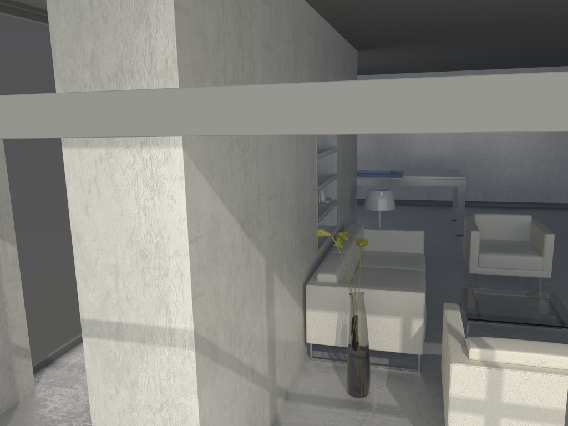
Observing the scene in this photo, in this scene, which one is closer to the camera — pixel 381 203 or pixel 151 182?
pixel 151 182

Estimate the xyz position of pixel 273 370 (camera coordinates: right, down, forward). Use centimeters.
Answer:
(-6, 90, 281)

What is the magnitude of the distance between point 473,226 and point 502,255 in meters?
0.42

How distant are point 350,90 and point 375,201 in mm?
5009

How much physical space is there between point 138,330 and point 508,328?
327 cm

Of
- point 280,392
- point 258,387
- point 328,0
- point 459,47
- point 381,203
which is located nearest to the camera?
point 258,387

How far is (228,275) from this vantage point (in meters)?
2.10

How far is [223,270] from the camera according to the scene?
2.05m

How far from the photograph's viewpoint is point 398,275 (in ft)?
13.9

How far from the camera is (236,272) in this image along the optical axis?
7.21 ft

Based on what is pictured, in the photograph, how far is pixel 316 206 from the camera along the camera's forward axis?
3.84 m

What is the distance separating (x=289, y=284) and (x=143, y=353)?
137 centimetres

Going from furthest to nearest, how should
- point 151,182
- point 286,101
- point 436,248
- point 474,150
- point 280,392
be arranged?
point 474,150 > point 436,248 > point 280,392 > point 151,182 > point 286,101

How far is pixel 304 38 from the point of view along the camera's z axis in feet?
10.8

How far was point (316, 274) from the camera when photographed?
12.0 feet

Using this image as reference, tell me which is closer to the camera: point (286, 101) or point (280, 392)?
point (286, 101)

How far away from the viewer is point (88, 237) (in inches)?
72.4

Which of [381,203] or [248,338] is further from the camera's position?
[381,203]

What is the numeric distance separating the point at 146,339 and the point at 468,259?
397cm

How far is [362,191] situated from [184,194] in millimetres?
8320

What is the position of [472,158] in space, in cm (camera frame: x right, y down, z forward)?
(350, -101, 913)

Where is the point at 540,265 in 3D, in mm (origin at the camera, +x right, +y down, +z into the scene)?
(2469, 504, 4734)

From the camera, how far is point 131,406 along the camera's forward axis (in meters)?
1.94
